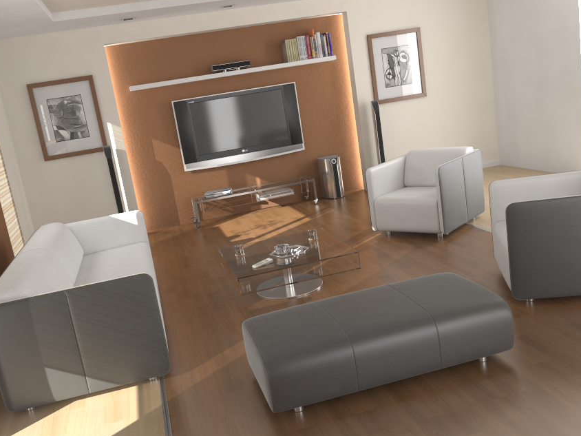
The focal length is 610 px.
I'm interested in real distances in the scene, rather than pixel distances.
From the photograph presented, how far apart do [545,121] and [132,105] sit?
5049 mm

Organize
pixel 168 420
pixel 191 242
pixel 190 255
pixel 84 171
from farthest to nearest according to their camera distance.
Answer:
pixel 84 171
pixel 191 242
pixel 190 255
pixel 168 420

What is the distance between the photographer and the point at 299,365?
281 cm

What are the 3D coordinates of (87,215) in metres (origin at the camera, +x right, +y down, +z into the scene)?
(-2.46, -0.03, 7.32)

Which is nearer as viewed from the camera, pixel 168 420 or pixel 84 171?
pixel 168 420

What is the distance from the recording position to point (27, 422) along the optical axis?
3234 mm

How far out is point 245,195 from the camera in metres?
8.03

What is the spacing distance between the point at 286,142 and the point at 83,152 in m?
2.52

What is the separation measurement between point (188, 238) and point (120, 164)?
4.17ft

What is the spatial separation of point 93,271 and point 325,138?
4.28 meters

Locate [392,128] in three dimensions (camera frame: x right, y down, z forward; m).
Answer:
(1.34, -1.19, 8.13)

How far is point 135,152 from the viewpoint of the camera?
7584mm

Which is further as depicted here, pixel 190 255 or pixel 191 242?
pixel 191 242

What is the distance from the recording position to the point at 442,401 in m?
2.84

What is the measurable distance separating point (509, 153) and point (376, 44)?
236cm

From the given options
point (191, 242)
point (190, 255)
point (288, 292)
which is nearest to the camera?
point (288, 292)

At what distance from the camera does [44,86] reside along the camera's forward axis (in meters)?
6.94

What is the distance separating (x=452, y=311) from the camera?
119 inches

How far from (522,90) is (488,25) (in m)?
1.07

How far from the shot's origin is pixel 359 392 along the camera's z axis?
303cm

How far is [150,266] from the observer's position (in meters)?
4.57

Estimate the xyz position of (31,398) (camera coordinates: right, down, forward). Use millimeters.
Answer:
(-1404, 977, 3271)

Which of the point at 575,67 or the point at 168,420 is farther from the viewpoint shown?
the point at 575,67
